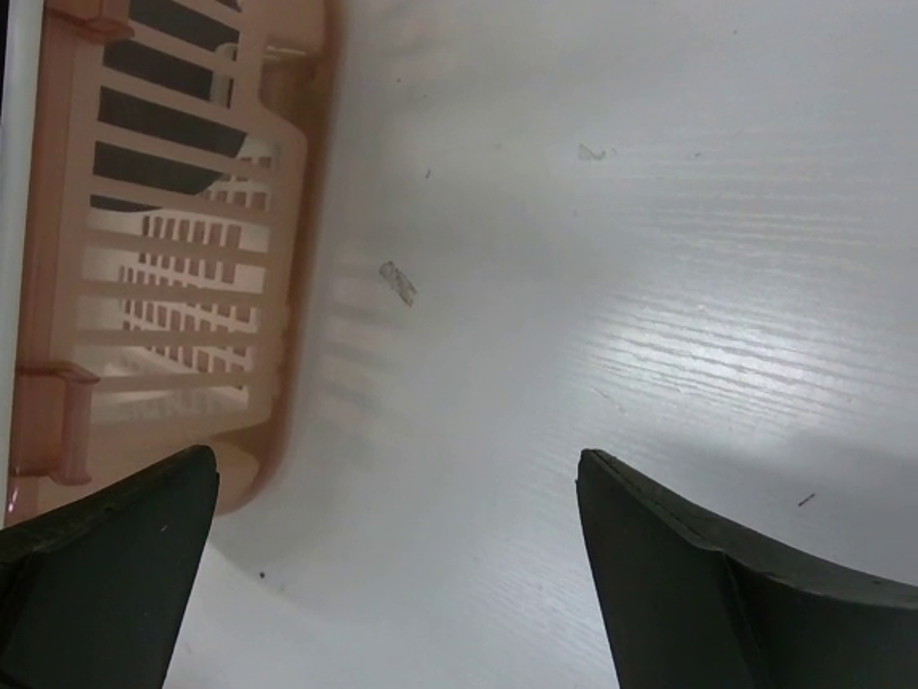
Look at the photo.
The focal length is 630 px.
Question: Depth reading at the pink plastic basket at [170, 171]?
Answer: 0.286 m

